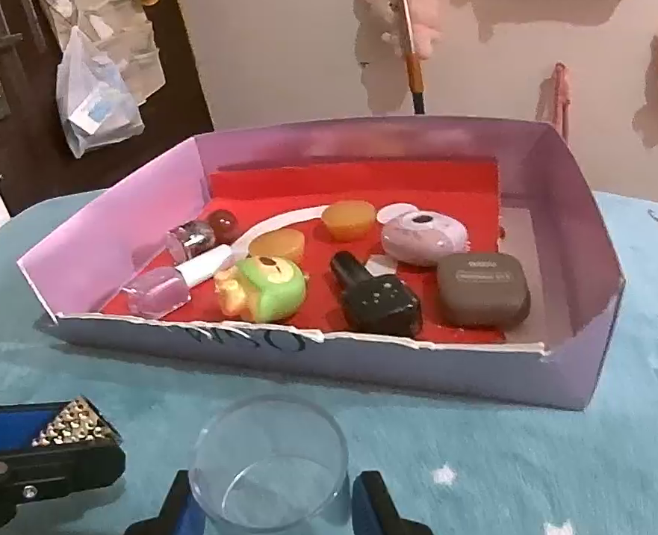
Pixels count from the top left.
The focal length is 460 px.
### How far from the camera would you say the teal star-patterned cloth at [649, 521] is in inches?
4.8

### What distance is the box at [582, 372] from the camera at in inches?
6.3

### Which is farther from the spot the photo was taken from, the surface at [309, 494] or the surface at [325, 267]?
surface at [325, 267]

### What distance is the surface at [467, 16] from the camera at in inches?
40.7

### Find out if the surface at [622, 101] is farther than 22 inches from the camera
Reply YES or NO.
YES.

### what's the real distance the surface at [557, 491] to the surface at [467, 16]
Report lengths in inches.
47.1

